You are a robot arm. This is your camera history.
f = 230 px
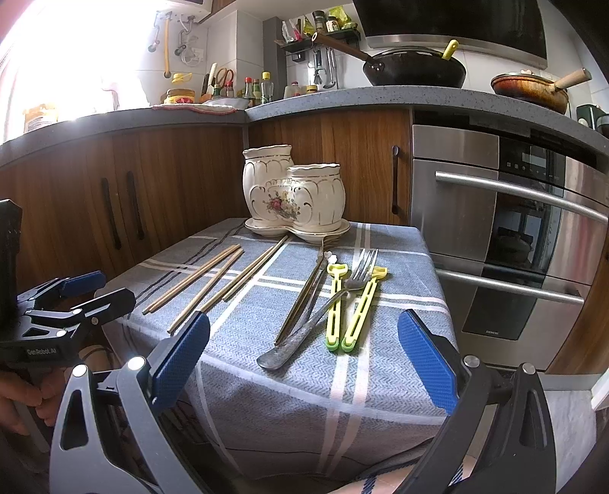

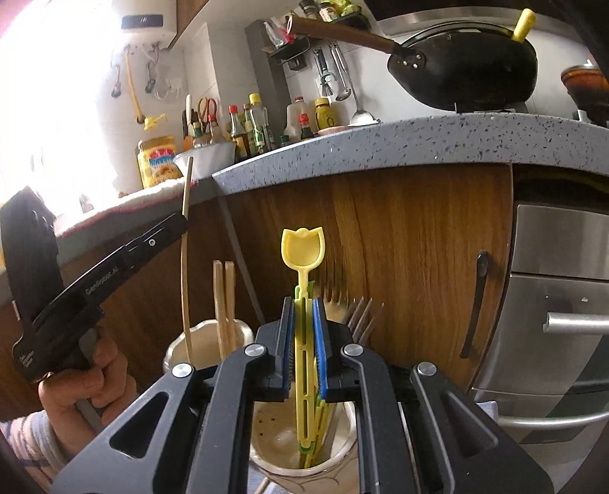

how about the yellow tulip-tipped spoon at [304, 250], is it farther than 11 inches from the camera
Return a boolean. false
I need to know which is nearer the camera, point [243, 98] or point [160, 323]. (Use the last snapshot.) point [160, 323]
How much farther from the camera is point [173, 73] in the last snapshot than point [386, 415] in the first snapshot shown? 24.0 inches
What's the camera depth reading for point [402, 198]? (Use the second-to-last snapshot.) 19.0 inches
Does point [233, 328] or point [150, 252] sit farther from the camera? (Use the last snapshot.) point [233, 328]
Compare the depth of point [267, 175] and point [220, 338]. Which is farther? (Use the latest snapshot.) point [267, 175]
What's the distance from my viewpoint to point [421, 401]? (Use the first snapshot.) 4.4 inches
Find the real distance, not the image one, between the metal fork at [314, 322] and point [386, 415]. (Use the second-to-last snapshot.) 3.8 inches
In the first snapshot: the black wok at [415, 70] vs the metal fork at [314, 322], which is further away the black wok
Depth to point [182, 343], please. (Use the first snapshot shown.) 3.2 inches
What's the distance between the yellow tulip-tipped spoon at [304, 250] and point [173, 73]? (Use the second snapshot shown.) 45.8 inches
